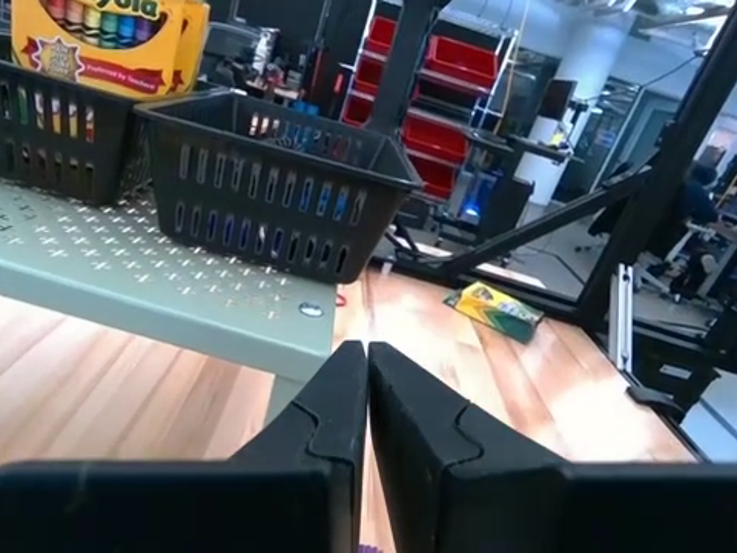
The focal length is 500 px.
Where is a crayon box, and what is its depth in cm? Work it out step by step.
Position in the image: (102, 43)
Endpoints: (13, 49), (177, 49)
Size in pixels = 177 - 13 = 164 px
Physical size ≈ 7.3 cm
Distance from the camera = focal length * physical size / size in pixels = 500 * 7.3 / 164 = 22.3 cm
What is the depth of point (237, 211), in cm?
20.1
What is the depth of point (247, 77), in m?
2.77
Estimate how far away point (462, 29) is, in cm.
379.9
